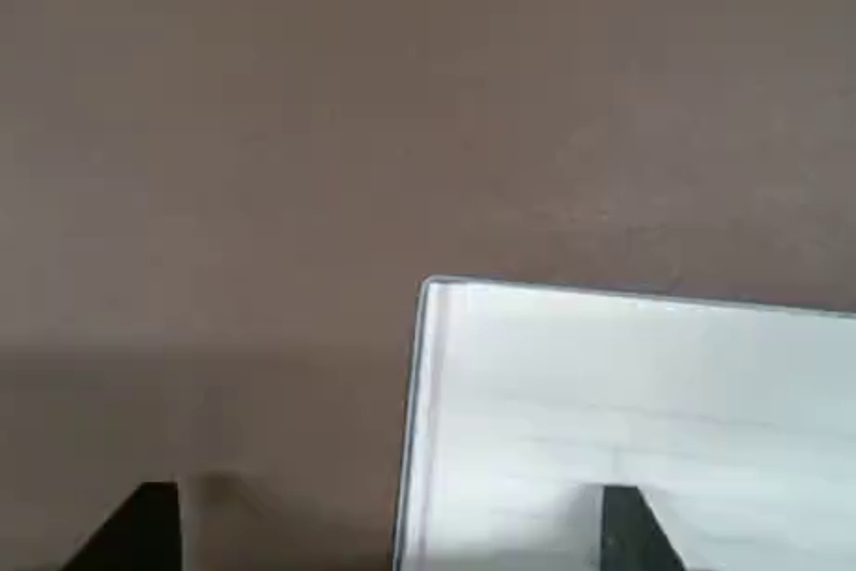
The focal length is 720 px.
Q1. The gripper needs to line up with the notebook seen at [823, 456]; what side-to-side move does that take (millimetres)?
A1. 88 millimetres to the right.

